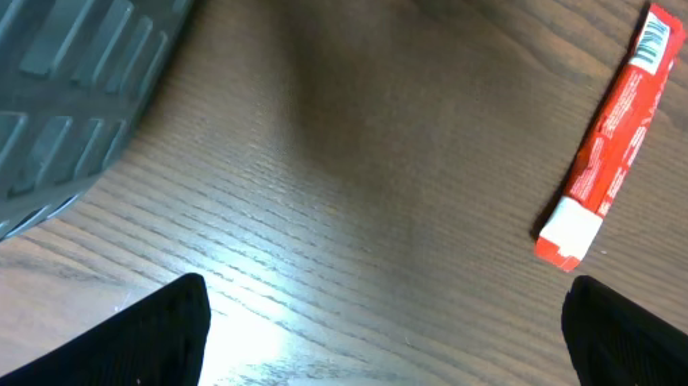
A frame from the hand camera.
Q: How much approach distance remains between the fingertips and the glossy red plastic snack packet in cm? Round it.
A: 14 cm.
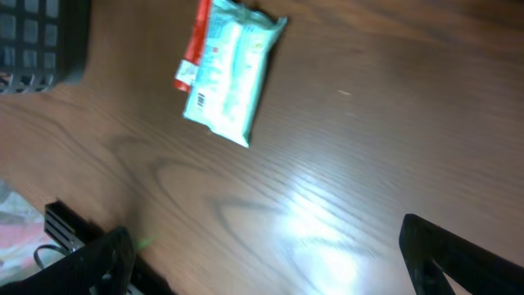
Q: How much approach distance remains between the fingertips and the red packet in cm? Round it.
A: 23 cm.
